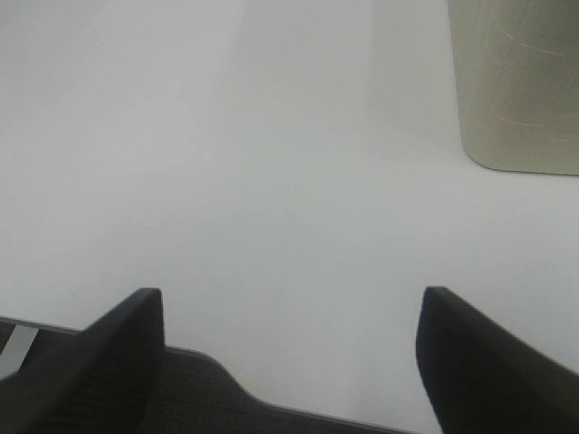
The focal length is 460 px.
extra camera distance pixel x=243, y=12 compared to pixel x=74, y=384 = 48.5 centimetres
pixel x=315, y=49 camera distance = 51.6 centimetres
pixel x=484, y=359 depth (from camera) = 8.7 centimetres
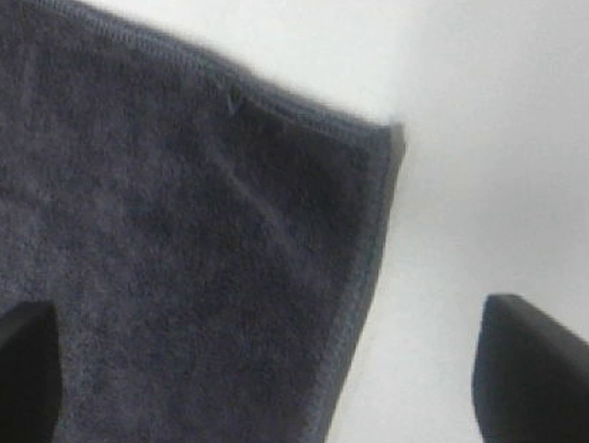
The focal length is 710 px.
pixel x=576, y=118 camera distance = 17.8 centimetres
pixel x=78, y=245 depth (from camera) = 24.4 centimetres
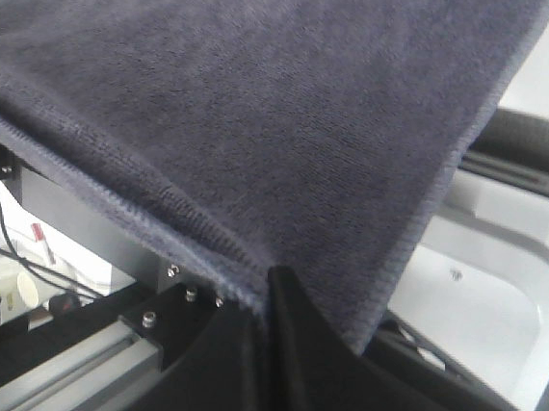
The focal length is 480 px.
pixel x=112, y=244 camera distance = 49.1 centimetres
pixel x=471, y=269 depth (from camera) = 47.5 centimetres
